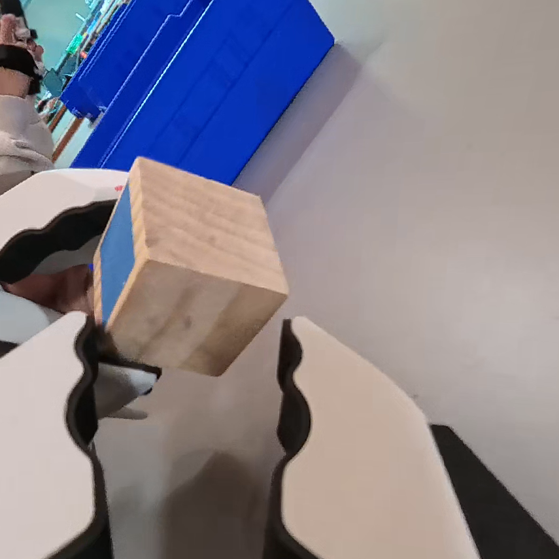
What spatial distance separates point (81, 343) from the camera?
10.9 cm

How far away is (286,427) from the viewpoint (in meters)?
0.11

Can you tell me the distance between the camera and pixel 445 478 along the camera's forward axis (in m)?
0.08

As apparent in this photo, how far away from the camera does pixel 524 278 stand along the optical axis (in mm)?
211

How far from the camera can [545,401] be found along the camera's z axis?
17.6 cm

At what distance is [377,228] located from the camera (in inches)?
11.49

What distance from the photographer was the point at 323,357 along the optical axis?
0.11 meters

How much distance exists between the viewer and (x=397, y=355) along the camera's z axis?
229mm
